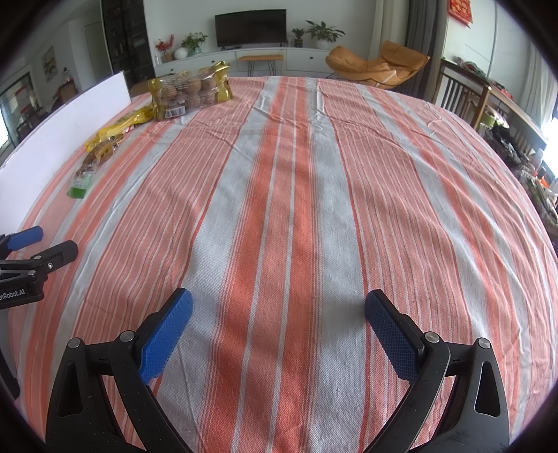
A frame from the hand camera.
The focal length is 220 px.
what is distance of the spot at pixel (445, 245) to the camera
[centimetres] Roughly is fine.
That's 13 cm.

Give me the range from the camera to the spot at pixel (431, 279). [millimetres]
Roughly 117 mm from the viewpoint.

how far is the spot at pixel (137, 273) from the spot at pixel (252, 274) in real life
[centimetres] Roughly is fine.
Around 8 cm, point to point.

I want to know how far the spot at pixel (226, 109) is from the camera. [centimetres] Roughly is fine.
The depth is 28 cm.

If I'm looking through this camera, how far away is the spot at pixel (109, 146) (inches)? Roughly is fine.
Depth: 8 in.

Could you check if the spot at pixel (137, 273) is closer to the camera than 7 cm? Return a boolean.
False

